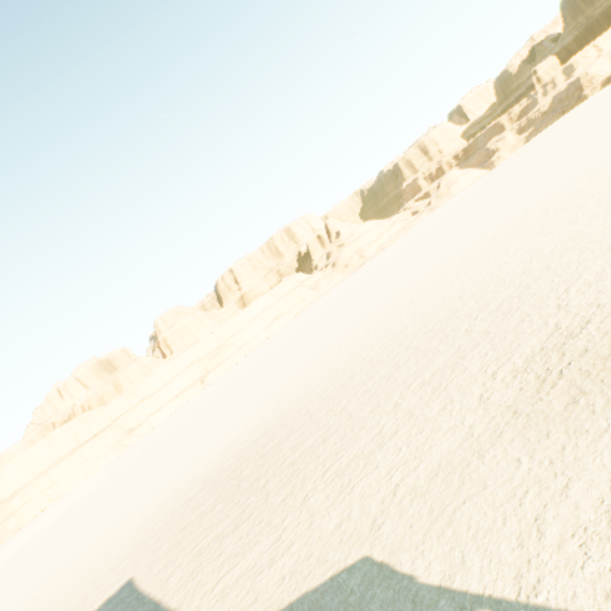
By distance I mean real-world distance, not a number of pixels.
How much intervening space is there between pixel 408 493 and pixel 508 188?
4385 cm

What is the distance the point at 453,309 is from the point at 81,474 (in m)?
72.1

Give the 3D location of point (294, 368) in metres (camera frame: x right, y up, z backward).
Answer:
(-0.79, -4.53, -35.16)

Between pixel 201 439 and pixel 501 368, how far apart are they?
27794 millimetres

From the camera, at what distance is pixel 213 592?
11459 millimetres

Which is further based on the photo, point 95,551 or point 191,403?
point 191,403

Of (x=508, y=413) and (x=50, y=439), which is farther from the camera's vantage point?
(x=50, y=439)

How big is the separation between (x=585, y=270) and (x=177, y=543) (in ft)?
51.2

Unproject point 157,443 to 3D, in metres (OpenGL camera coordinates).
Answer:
(-17.19, -15.87, -56.28)

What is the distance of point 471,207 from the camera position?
5467 cm

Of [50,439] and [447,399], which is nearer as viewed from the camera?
[447,399]

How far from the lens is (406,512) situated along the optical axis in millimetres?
8855

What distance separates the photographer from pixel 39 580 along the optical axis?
28438 mm

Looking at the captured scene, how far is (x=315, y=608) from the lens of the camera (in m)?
8.25

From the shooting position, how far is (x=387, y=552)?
8.22 m

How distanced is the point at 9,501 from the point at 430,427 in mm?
77921

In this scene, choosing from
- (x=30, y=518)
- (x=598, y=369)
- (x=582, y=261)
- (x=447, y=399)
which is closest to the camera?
(x=598, y=369)

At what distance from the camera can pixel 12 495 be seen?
7130 cm

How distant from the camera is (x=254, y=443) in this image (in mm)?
22188

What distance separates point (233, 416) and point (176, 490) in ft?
31.2

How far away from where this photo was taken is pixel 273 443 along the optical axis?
1981 cm

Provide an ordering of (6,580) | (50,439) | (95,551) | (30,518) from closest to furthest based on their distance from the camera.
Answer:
(95,551) → (6,580) → (30,518) → (50,439)

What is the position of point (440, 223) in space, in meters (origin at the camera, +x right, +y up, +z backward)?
(18.68, 11.43, -64.34)
